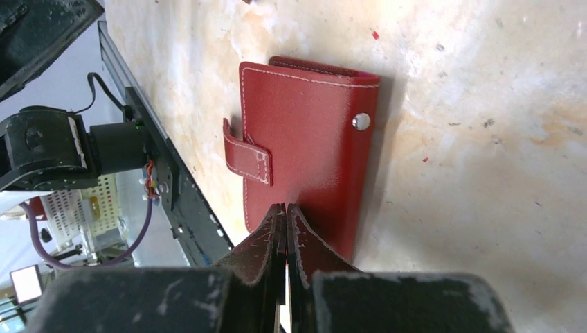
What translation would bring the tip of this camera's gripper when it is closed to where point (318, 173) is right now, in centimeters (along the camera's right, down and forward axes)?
(1.5, -1.8, -1.6)

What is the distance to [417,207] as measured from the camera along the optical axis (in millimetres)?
114

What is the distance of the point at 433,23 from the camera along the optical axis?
9.6cm

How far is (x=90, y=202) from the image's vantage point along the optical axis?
0.756 metres

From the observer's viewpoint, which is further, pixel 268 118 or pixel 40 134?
pixel 40 134

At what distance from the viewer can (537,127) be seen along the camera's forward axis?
81 mm

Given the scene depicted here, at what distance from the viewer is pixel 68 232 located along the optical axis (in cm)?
76.3

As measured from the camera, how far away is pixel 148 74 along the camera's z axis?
0.363 metres

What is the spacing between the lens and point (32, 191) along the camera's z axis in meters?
0.316

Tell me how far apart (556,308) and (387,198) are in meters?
0.060

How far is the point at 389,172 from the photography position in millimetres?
121

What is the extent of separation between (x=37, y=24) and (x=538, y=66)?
25.0cm

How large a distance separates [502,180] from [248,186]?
128mm

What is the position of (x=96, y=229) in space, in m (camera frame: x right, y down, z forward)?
(-0.515, 0.158, 0.775)

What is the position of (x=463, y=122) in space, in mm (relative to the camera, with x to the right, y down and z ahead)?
(54, -15, 95)

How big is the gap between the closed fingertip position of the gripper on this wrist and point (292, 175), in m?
0.017

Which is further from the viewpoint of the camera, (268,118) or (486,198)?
(268,118)

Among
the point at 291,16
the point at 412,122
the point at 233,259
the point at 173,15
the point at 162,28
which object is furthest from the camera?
the point at 162,28

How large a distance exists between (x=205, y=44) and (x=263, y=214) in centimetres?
14.0

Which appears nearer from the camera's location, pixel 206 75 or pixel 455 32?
pixel 455 32

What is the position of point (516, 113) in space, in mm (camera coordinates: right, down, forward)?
(63, -16, 84)

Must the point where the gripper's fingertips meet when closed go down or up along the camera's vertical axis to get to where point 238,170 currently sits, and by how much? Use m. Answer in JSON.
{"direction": "up", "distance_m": 0.019}

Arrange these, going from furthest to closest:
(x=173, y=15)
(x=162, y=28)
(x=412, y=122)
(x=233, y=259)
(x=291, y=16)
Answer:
(x=162, y=28)
(x=173, y=15)
(x=291, y=16)
(x=412, y=122)
(x=233, y=259)

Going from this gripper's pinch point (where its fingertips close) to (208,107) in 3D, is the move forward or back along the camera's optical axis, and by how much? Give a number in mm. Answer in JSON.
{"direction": "forward", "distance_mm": 97}

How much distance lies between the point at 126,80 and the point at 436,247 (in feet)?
1.659

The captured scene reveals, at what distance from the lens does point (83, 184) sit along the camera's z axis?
34.5cm

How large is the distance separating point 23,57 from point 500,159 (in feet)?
0.845
